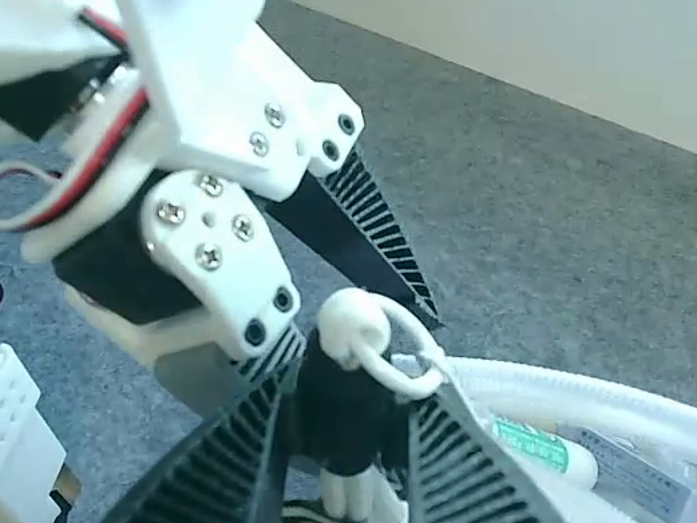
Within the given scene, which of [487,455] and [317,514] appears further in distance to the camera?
[317,514]

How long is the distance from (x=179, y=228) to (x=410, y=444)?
0.056 m

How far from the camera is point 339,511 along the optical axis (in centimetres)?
12.6

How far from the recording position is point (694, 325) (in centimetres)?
37.1

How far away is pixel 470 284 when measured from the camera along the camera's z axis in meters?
0.393

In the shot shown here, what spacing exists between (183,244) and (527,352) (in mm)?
284

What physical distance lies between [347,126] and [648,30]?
42.8 centimetres

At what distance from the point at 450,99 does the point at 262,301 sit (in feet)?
1.564

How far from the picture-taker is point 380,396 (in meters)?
0.112

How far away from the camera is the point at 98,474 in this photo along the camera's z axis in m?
0.302

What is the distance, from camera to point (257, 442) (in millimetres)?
102

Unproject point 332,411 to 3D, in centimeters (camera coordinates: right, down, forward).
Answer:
(-0.3, 2.8, 11.2)

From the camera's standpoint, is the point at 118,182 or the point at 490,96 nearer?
the point at 118,182

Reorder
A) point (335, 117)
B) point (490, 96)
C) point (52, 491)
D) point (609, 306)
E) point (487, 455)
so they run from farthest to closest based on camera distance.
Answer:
1. point (490, 96)
2. point (609, 306)
3. point (52, 491)
4. point (335, 117)
5. point (487, 455)

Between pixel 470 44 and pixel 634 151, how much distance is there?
19.2 cm

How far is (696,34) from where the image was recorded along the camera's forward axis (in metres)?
0.453

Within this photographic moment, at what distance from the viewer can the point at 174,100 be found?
4.10 inches

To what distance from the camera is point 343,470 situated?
11.9 cm

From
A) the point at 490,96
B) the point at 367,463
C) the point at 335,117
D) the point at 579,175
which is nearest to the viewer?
the point at 367,463

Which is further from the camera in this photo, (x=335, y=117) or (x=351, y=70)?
(x=351, y=70)

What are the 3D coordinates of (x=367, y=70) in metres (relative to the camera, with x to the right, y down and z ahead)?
(0.018, -0.187, 0.591)

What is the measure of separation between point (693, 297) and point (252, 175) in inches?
14.36

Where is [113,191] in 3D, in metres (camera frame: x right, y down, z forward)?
(-0.043, -0.013, 0.114)
